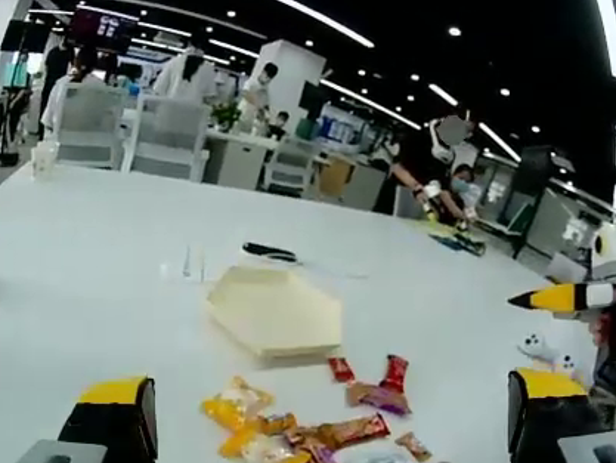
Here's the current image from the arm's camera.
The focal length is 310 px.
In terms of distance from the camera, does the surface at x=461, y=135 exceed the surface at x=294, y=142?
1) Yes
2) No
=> 2
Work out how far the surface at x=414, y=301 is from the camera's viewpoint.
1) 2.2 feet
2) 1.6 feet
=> 1
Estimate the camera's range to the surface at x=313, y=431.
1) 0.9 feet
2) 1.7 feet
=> 1
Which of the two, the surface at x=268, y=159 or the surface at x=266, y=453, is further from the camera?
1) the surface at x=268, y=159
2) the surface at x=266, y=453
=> 1
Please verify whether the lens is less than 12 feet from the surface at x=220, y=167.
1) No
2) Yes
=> 2
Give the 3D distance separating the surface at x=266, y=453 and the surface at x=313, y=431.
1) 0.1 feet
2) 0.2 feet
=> 2
